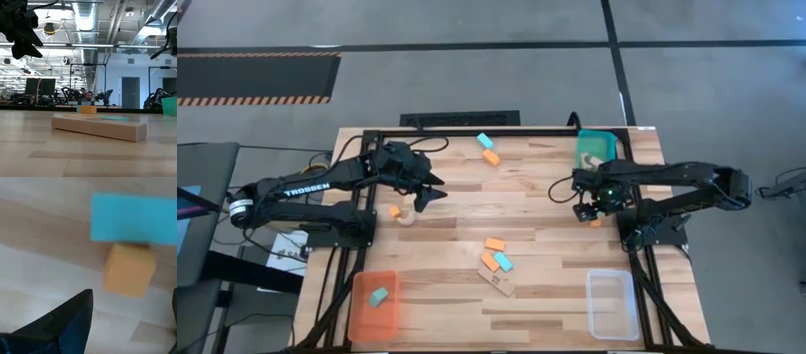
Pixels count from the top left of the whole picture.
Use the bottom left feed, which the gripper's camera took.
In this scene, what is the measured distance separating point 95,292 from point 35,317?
70 mm

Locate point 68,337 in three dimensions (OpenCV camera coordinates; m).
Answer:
(-0.007, 0.026, 0.068)

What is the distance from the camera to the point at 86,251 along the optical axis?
0.15m

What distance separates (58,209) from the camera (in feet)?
0.45

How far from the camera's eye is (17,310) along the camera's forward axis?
19.3 centimetres

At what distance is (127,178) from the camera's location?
120 mm

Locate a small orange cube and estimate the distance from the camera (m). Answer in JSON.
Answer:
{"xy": [129, 269], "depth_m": 0.121}

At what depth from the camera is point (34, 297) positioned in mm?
181

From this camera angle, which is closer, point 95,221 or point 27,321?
point 95,221

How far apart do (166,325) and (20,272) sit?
0.15m

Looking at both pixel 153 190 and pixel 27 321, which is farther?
pixel 27 321

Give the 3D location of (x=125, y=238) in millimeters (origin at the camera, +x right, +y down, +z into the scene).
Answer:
(26, -19, 126)

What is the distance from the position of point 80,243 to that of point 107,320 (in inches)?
3.43

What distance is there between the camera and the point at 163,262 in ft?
0.48

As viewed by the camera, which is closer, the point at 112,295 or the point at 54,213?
the point at 54,213

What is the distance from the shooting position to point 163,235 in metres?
0.12

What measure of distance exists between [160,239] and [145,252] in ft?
0.04

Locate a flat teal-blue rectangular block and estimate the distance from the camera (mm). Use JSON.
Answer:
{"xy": [137, 217], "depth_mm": 119}

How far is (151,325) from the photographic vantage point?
0.18m
